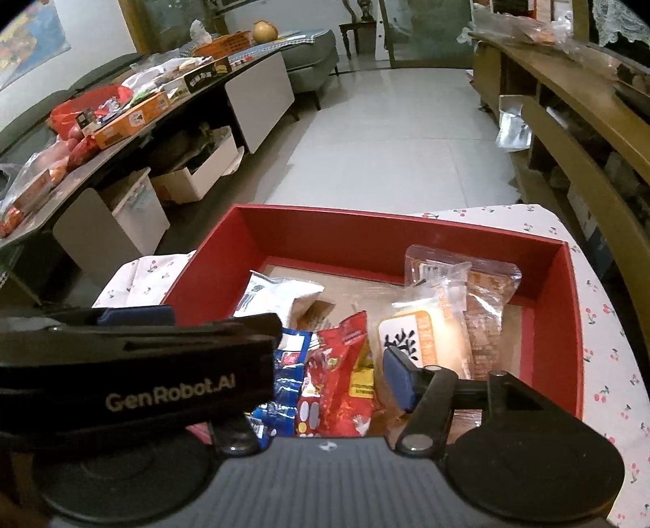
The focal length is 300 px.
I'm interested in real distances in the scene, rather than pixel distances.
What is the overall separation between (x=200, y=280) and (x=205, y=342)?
18.4 centimetres

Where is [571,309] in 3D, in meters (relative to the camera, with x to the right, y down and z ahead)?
(0.148, 0.017, 0.140)

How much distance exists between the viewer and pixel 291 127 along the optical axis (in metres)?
1.301

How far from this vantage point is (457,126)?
41.06 inches

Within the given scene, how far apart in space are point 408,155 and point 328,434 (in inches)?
38.66

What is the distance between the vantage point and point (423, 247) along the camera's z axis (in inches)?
8.66

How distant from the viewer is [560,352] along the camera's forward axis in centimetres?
14.4

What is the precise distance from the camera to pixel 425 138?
1007mm

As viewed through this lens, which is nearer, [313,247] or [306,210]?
[306,210]

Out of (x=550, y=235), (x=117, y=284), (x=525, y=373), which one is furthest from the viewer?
(x=117, y=284)

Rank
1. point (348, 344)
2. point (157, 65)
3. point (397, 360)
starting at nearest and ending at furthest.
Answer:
point (397, 360) < point (348, 344) < point (157, 65)

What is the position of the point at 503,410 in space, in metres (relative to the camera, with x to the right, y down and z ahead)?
(0.044, 0.032, 0.063)

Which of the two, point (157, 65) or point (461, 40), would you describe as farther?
point (157, 65)

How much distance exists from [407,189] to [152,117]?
2.263ft

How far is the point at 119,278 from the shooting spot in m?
0.327

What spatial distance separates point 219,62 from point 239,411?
0.925 metres

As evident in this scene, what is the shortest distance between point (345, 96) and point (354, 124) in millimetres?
486

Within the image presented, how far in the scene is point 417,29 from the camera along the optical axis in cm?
169.3

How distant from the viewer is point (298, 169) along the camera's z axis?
3.294ft

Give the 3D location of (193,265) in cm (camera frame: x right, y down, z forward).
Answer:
(-11.1, -1.4, 23.1)

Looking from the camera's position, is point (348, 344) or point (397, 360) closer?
point (397, 360)

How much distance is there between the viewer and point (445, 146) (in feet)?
3.120

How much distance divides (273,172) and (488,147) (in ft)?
2.575
